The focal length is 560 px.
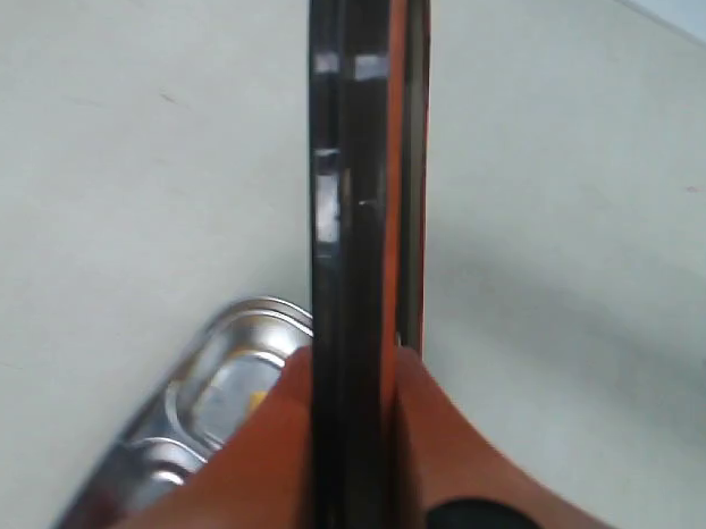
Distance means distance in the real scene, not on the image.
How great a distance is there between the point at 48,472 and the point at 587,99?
0.554 meters

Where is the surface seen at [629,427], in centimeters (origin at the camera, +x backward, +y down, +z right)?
(-40.9, 11.6, 19.7)

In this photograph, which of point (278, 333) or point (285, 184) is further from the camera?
point (285, 184)

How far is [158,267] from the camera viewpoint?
0.370 meters

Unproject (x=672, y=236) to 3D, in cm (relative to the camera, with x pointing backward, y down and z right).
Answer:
(-50.8, -2.5, 28.6)

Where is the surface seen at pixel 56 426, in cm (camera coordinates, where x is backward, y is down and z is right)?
(-31.6, 9.0, -16.5)

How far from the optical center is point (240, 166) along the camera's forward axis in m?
0.421

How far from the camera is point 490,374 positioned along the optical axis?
0.400 meters

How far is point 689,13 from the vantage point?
668 mm

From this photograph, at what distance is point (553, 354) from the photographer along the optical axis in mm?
420

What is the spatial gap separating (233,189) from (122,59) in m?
0.143

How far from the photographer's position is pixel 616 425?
40.7cm

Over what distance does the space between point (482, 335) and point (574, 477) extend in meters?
0.108

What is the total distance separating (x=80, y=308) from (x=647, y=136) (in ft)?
1.754

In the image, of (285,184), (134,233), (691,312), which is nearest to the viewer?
(134,233)

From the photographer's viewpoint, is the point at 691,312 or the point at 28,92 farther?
the point at 691,312

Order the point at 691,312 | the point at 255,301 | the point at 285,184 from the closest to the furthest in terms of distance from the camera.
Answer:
the point at 255,301 < the point at 285,184 < the point at 691,312

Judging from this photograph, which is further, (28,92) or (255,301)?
(28,92)

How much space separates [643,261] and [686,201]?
3.93 inches

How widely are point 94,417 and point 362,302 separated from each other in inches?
11.47

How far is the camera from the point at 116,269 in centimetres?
36.3

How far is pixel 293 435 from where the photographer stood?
8.3 cm

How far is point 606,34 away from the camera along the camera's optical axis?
630mm
